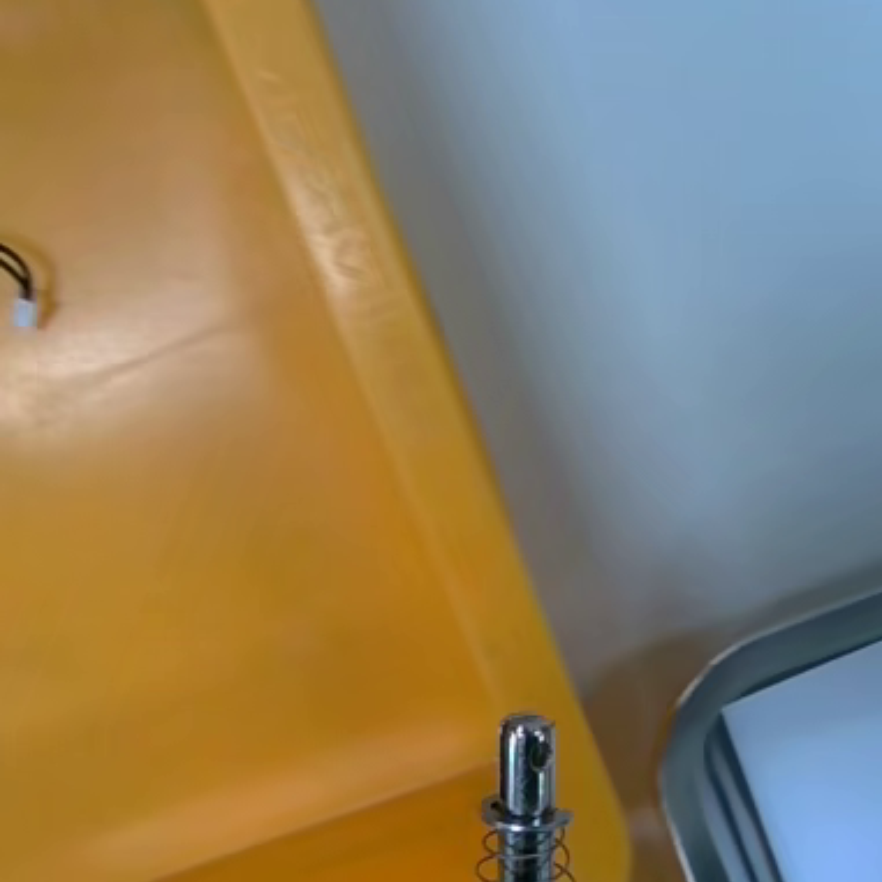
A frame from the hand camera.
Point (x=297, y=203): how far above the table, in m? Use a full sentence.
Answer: Point (x=297, y=203) is 0.068 m above the table.
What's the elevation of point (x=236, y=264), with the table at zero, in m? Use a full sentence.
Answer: Relative to the table, the height of point (x=236, y=264) is 0.000 m.
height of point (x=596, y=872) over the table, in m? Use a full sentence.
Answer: Relative to the table, the height of point (x=596, y=872) is 0.068 m.
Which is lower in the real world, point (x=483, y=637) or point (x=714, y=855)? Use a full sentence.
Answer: Of point (x=483, y=637) and point (x=714, y=855), point (x=714, y=855) is lower.
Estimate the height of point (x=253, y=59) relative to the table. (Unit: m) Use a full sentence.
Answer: Point (x=253, y=59) is 0.069 m above the table.
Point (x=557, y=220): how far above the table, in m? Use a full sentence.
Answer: Relative to the table, the height of point (x=557, y=220) is 0.000 m.
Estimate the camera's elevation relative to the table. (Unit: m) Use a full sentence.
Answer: The lens's height over the table is 0.239 m.
